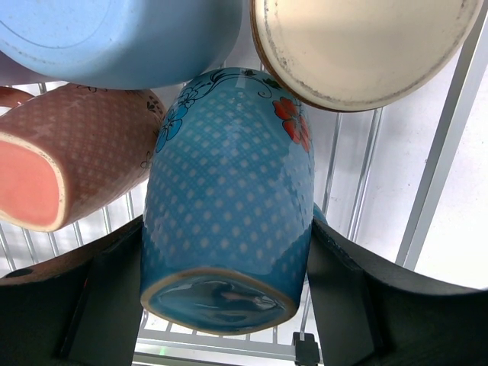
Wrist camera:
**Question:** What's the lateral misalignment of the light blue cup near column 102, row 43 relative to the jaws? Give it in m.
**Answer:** left 0.031 metres

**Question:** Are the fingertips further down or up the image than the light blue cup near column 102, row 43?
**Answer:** down

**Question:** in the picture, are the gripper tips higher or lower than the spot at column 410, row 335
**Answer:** higher

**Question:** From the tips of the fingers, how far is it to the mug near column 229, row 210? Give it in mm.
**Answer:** 59 millimetres

